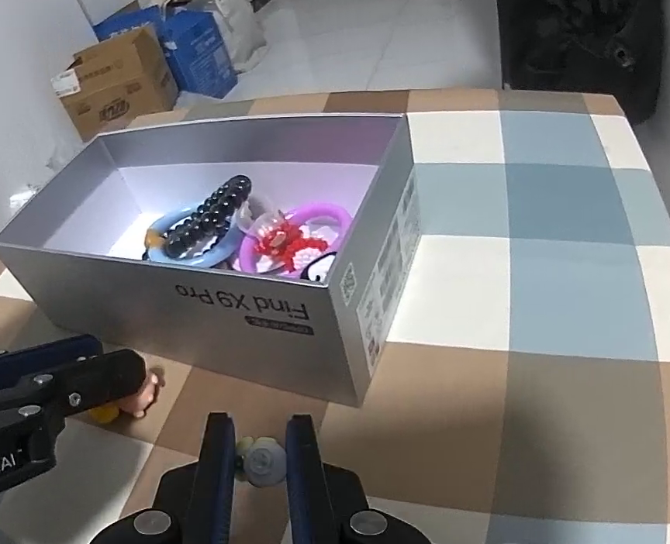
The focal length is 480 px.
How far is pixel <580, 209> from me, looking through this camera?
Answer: 21.7 cm
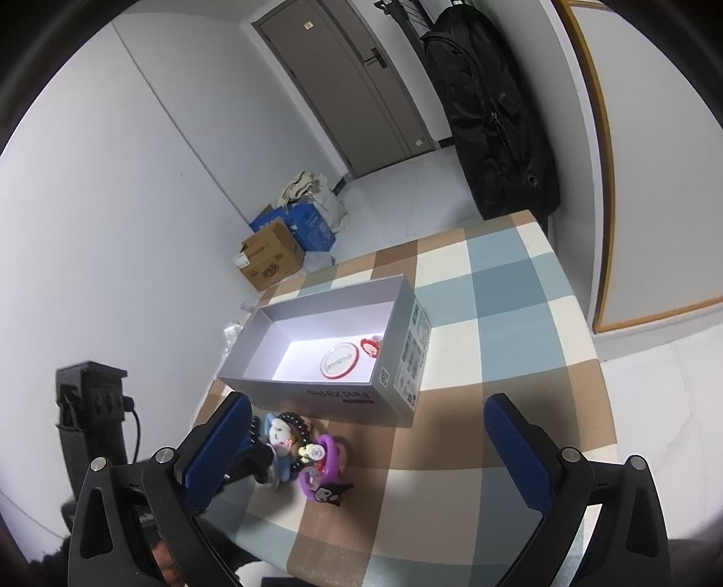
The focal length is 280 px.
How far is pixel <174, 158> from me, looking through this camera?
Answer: 93.3 cm
